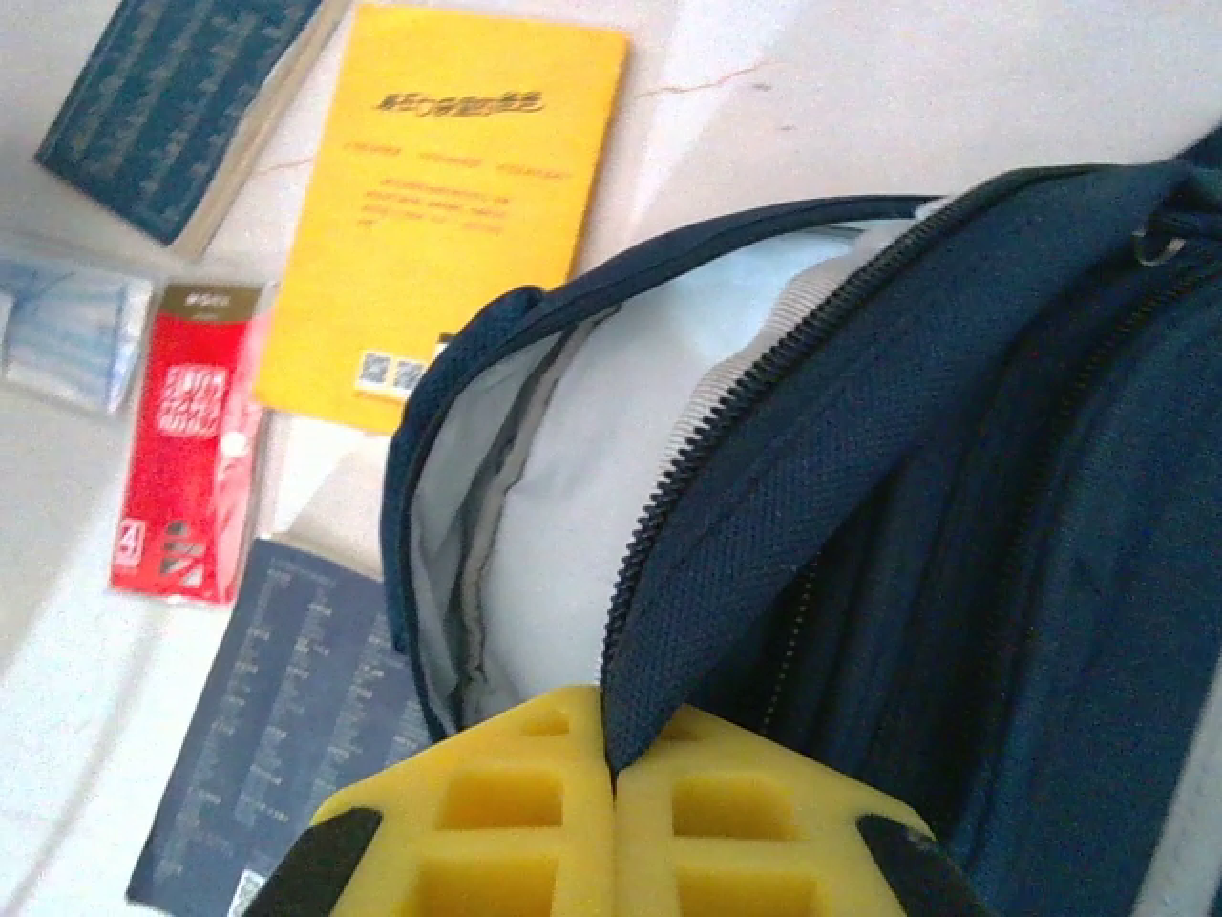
Give me a length estimate for the red packet. Answer in m.
Approximately 0.163 m.
What depth does the camera see the yellow book near (447, 199) at? Answer in m.
Approximately 0.354 m.
Report the point-to-point distance between the yellow book near (447, 199) and the red packet near (180, 539). Answer in m.
Approximately 0.217 m.
